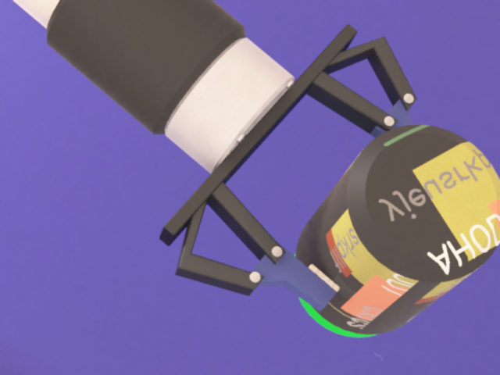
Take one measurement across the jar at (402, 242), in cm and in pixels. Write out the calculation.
Physical span ≈ 6.7 cm
Endpoints: (347, 170), (443, 295)
Span in the image = sqrt((443 - 347)^2 + (295 - 170)^2) = 158 px
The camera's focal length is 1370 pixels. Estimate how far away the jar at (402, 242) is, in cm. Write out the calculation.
Distance = focal length * physical span / span in the image = 1370 * 6.7 / 158 = 58.1 cm
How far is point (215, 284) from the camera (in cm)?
58.4
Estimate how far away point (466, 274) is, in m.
0.544
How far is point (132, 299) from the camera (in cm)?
95.8
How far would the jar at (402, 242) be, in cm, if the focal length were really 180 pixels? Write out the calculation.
Distance = focal length * physical span / span in the image = 180 * 6.7 / 158 = 7.6 cm
